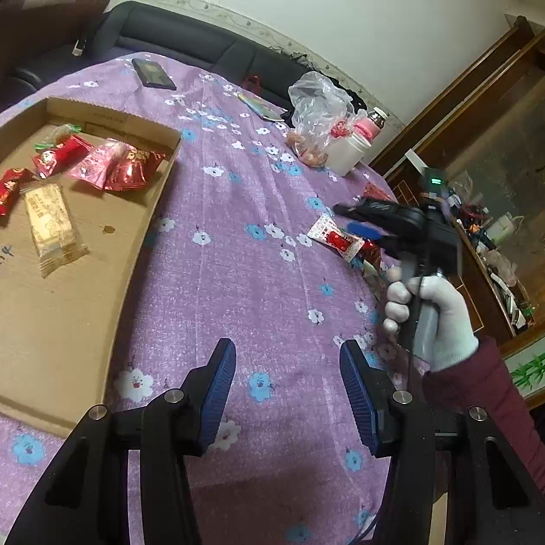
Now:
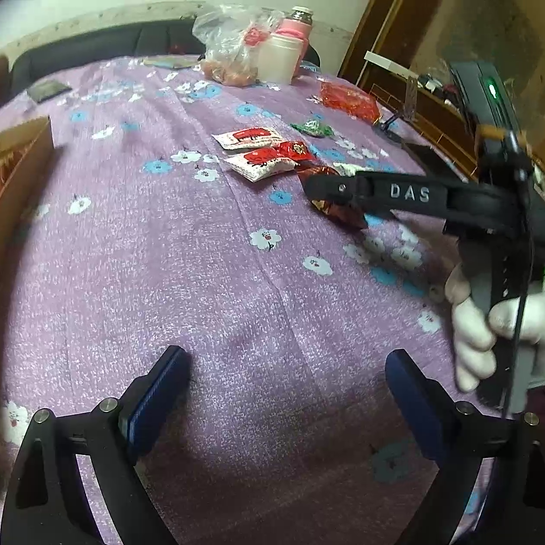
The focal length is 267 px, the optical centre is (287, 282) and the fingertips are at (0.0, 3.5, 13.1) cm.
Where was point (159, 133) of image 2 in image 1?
[256, 198]
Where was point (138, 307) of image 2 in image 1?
[246, 335]
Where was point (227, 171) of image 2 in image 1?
[299, 256]
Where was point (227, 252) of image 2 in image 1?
[296, 319]
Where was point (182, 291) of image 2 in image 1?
[271, 334]
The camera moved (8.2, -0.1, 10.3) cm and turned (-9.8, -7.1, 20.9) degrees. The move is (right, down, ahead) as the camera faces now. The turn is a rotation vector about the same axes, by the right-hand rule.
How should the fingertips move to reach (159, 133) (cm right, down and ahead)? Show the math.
Same point in image 1: (256, 198)
Lens distortion: too large to triangulate
Estimated depth ≈ 21.6 cm
Right of the camera ≈ -12.9 cm
Down from the camera ≈ -15.1 cm
Offset = (right, down, depth) − fingertips = (-12.9, -15.1, 21.6) − (0.0, 3.5, 13.1) = (-12.9, -18.6, 8.5) cm
If I closed now, would that point be between the fingertips? no
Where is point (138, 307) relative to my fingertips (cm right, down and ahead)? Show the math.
Same point in image 1: (246, 335)
Lens distortion: too large to triangulate
Estimated depth ≈ 12.3 cm
Right of the camera ≈ -7.7 cm
Down from the camera ≈ 1.3 cm
Offset = (right, down, depth) − fingertips = (-7.7, 1.3, 12.3) − (0.0, 3.5, 13.1) = (-7.7, -2.2, -0.8) cm
If I closed now, would that point be between the fingertips? no
